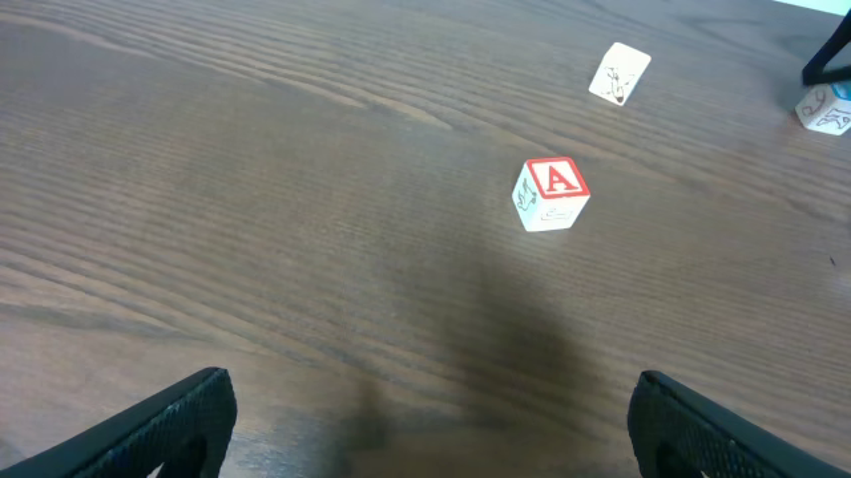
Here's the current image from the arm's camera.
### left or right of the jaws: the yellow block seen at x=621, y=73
Right

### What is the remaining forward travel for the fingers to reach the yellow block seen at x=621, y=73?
Roughly 27.4 cm

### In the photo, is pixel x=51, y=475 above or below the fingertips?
Below

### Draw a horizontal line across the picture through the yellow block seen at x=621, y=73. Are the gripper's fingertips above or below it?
Below

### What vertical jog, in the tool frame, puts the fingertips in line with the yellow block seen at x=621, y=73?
Up 4.3 cm

